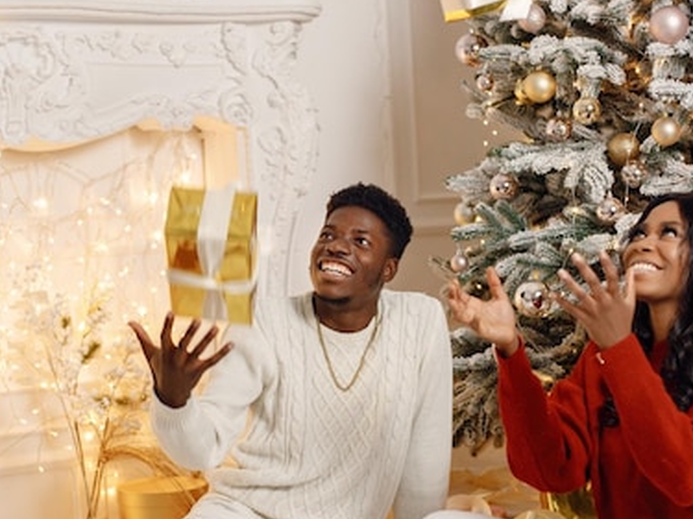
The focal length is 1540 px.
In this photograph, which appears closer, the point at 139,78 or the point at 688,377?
the point at 688,377

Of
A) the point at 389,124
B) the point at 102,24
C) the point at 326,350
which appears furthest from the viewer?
the point at 389,124

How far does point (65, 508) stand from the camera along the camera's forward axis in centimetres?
368

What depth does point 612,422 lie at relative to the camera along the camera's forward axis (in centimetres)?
260

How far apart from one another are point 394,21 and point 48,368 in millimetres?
1332

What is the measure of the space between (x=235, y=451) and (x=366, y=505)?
262 millimetres

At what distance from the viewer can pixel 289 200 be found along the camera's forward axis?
143 inches

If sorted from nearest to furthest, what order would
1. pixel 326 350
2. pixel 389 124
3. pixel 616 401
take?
pixel 616 401
pixel 326 350
pixel 389 124

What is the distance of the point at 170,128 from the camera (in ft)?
11.7

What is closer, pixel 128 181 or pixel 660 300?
pixel 660 300

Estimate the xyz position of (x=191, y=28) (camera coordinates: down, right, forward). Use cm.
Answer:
(-53, -35, 353)

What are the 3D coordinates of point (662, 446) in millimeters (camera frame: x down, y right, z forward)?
(280, 475, 2301)

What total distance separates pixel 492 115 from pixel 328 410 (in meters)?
0.92

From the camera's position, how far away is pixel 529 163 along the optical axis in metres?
3.20

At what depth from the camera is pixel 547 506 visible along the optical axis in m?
3.39

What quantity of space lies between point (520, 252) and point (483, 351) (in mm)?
257

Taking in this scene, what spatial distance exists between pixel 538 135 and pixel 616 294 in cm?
107

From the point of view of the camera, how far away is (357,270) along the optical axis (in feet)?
9.04

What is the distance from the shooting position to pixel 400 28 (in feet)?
13.6

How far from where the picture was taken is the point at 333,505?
280cm

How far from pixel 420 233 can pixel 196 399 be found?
170 cm

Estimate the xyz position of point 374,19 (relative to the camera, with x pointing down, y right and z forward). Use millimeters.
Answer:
(-636, 74, 4092)

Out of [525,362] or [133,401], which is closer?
[525,362]
